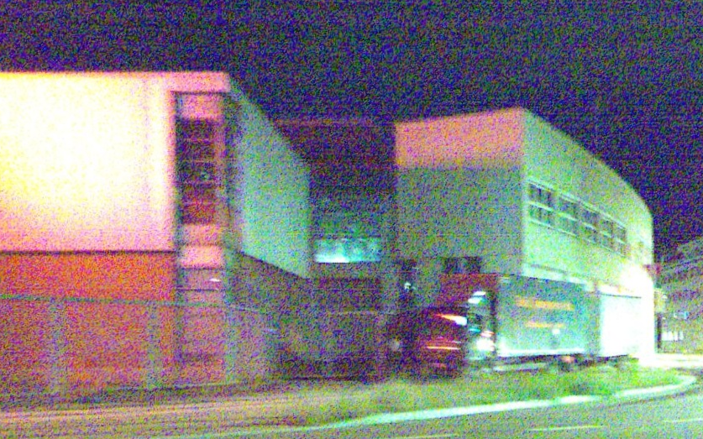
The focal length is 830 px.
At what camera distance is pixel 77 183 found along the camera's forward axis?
28718mm

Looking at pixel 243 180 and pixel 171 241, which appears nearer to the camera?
pixel 171 241

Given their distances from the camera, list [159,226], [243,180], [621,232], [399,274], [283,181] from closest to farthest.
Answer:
1. [159,226]
2. [243,180]
3. [283,181]
4. [399,274]
5. [621,232]

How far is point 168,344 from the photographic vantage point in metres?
27.8

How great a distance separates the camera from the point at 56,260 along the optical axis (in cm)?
2854

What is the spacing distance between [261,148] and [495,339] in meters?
11.5

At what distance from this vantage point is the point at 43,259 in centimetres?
2859

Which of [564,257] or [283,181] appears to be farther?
[564,257]

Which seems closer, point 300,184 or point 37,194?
point 37,194

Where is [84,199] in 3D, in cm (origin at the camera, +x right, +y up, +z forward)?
(-819, 49, 2861)

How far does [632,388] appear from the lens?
22.5m

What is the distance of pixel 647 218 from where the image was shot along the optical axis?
215ft

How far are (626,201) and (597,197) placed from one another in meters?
8.57

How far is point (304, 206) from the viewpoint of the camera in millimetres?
41313

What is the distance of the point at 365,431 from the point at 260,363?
16.1 meters

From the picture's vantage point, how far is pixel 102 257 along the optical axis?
93.0ft

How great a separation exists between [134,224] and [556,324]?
1583 cm

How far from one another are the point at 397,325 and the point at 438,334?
9.04ft

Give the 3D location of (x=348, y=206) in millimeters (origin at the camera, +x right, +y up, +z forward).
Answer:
(-19, 558, 41142)

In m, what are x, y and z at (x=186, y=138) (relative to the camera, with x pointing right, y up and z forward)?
(-6.08, 2.85, 34.22)

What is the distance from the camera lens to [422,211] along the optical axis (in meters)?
39.6

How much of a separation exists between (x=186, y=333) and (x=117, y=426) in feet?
48.2

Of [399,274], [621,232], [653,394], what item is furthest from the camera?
[621,232]
